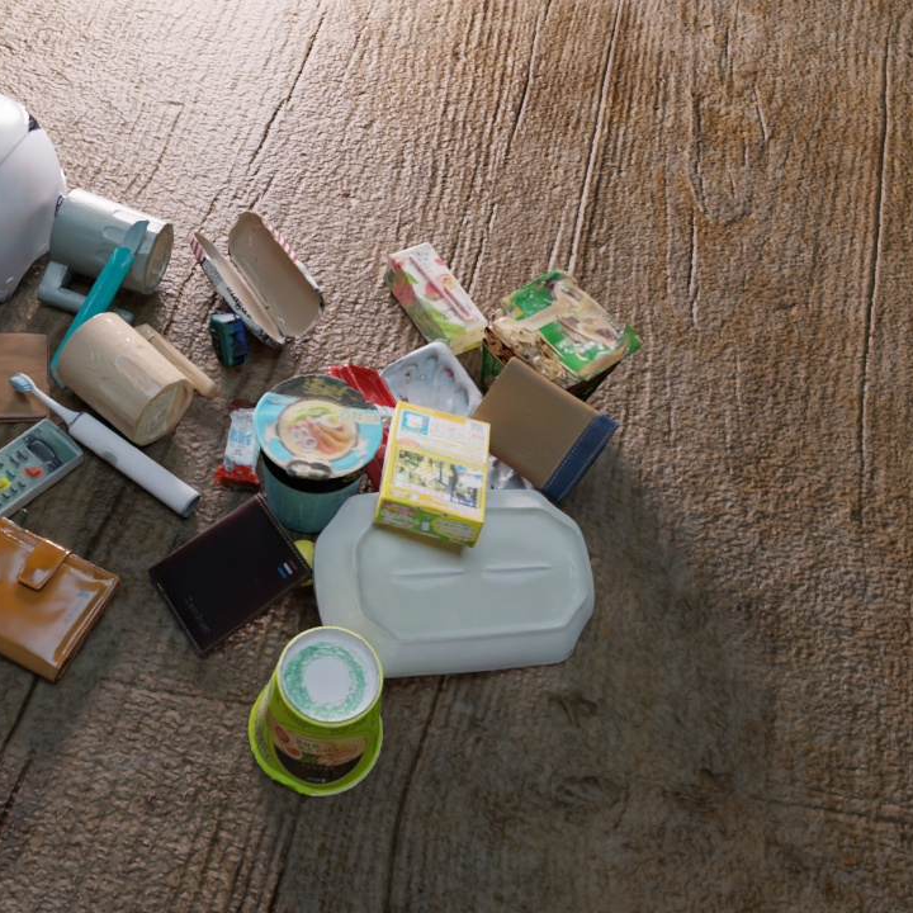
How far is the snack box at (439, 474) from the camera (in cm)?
99.6
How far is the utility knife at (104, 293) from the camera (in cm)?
113.7
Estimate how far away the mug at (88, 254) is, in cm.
118.5
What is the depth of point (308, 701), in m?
0.858
